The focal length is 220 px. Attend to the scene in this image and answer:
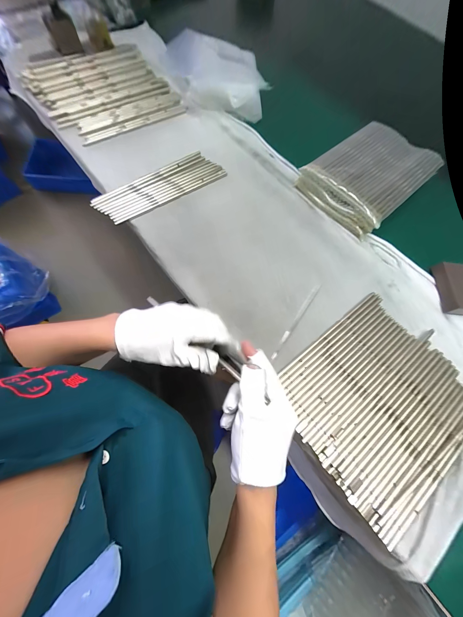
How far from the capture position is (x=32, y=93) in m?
0.473

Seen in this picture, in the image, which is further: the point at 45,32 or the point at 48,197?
the point at 48,197

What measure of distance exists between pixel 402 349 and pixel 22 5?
113.0 centimetres

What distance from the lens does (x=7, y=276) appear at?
2.637ft

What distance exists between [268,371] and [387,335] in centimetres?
27.9

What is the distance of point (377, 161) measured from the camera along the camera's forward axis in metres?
0.453

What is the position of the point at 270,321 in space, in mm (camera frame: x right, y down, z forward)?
(67, 22, 377)

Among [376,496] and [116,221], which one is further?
[116,221]

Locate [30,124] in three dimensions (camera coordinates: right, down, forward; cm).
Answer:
(-115.0, -104.9, 125.2)

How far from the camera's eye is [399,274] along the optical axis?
0.419 metres

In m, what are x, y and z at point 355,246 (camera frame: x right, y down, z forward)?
(0.242, -0.122, 0.430)

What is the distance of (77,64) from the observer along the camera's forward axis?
0.485m

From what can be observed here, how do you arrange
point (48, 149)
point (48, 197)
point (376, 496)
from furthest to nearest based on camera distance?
point (48, 197)
point (48, 149)
point (376, 496)

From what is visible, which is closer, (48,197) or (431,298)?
(431,298)

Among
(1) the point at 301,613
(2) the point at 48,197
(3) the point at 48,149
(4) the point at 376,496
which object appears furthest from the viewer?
(2) the point at 48,197

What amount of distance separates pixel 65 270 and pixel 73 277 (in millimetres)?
59

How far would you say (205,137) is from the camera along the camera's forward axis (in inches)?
20.75

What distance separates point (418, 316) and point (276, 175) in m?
0.399

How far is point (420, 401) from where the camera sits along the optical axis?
0.333m

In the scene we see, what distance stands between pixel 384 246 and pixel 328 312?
0.196 m

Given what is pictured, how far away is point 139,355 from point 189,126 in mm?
555

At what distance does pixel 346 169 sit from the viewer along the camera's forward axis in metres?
0.438

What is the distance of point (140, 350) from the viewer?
0.787 feet
